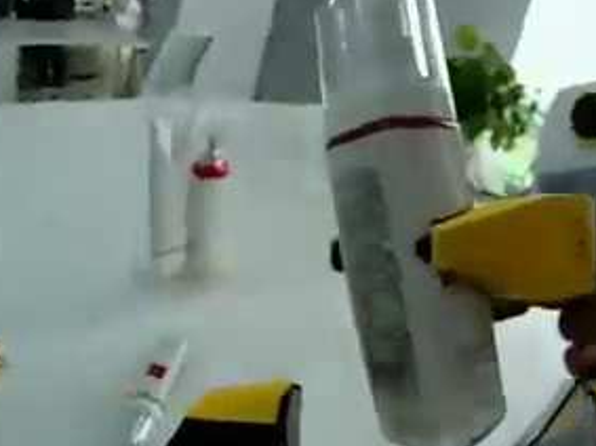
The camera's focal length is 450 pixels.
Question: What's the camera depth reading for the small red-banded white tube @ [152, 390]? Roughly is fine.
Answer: The camera is 319 mm from the small red-banded white tube @ [152, 390].

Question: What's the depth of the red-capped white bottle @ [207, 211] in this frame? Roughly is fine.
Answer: 488 mm from the camera.

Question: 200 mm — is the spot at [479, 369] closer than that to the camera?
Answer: yes

